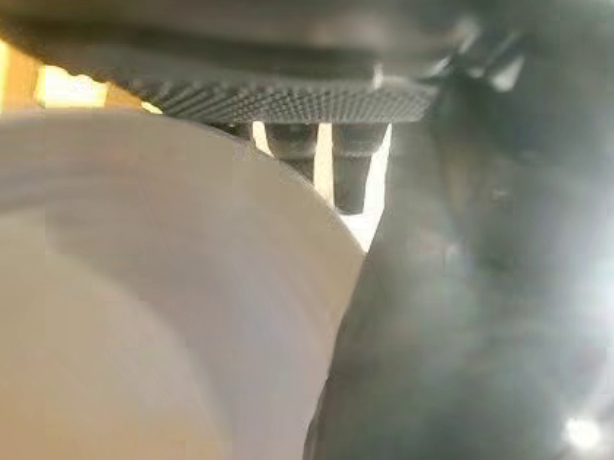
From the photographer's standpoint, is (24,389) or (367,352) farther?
(24,389)

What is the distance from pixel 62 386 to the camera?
0.119 meters

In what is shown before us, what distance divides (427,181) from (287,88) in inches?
1.08

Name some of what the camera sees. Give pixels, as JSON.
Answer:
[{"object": "plate", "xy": [35, 392]}]

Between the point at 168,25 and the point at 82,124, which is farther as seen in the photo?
the point at 82,124

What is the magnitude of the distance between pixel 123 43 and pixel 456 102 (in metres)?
0.048

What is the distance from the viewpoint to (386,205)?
2.66 inches

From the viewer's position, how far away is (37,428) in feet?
0.375

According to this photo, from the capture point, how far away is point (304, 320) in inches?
5.89

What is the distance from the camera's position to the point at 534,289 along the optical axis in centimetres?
5.3

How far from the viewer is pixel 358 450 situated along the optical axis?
0.060m

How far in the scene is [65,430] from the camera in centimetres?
11.7

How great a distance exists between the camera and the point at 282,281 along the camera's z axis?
0.147 m

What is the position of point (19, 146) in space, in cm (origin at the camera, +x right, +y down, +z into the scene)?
(-5.9, -1.7, 9.8)

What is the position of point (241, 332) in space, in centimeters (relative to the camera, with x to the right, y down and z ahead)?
(-2.1, 3.3, 14.4)

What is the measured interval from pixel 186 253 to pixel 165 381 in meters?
0.039

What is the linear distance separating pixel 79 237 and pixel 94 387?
0.136ft
